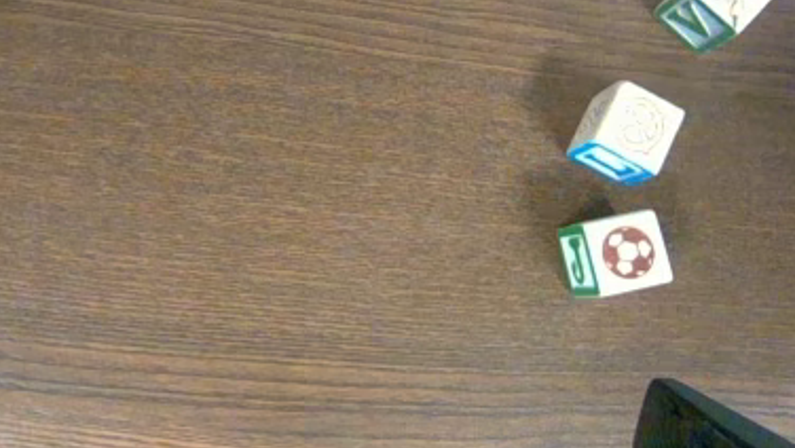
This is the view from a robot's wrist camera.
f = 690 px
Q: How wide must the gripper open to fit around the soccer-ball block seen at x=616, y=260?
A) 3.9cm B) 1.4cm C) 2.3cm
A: A) 3.9cm
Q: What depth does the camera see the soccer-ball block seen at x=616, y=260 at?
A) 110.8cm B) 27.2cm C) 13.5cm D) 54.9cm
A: B) 27.2cm
